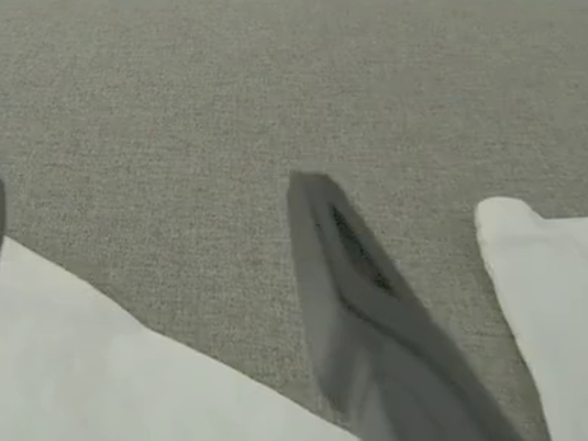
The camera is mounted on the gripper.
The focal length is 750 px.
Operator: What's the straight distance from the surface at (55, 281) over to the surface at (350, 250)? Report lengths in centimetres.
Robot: 19.1 cm
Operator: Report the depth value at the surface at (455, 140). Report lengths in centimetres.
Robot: 34.4 cm
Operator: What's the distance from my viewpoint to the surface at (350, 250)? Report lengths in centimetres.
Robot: 9.7 cm
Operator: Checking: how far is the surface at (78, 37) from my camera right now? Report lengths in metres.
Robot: 0.394 m
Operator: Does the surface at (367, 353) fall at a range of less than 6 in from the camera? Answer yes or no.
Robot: yes
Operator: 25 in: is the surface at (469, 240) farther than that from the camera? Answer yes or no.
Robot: no
